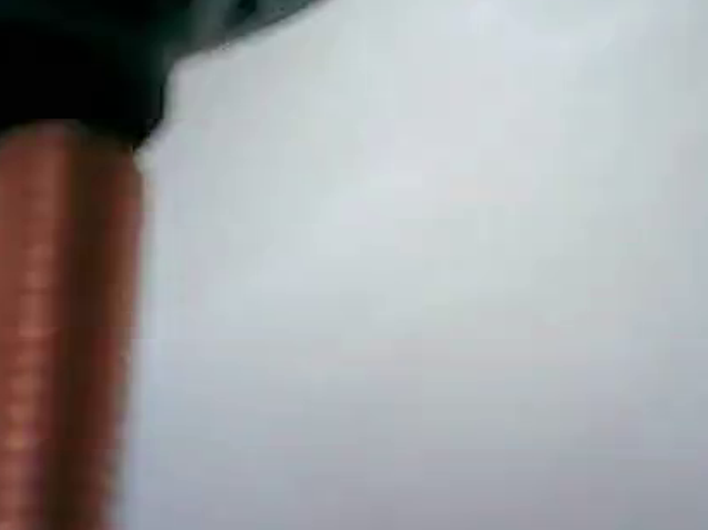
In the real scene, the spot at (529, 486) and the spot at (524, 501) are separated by 5 mm, point to point.
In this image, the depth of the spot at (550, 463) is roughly 224 mm.
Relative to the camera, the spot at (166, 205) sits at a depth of 291 mm.
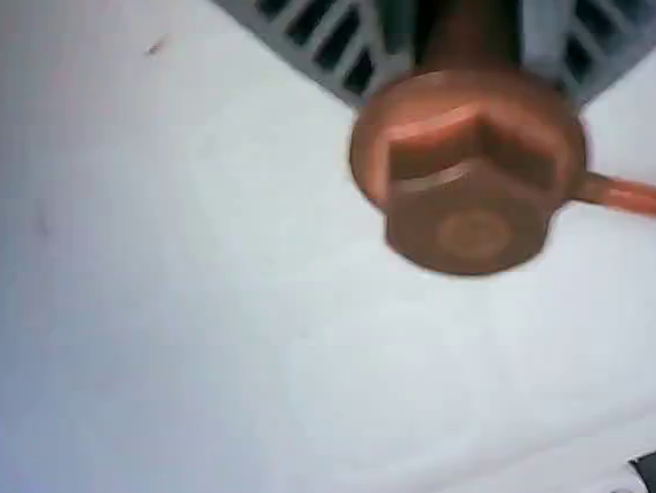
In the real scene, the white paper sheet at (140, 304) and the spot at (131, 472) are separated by 96 mm, point to point.
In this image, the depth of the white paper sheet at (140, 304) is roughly 322 mm.
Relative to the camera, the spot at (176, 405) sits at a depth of 313 mm.
